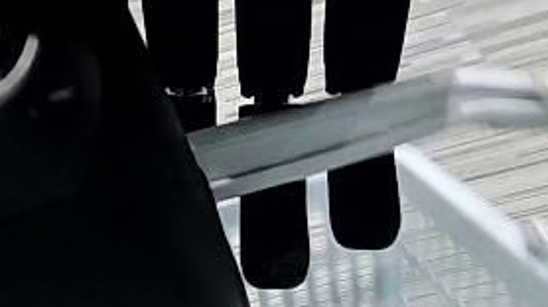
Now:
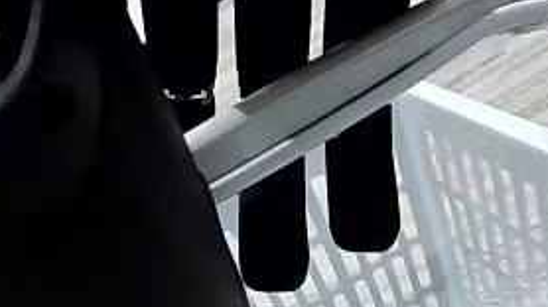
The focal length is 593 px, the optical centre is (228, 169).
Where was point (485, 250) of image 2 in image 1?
hidden
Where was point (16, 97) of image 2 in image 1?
on the gripper
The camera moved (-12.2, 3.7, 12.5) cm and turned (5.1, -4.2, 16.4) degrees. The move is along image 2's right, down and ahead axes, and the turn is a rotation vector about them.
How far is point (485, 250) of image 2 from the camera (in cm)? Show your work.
In image 1: hidden, so can't triangulate
Estimated depth: about 30.5 cm
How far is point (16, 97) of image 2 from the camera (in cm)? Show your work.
In image 1: it moves with the camera, so can't triangulate
Estimated depth: about 5.6 cm
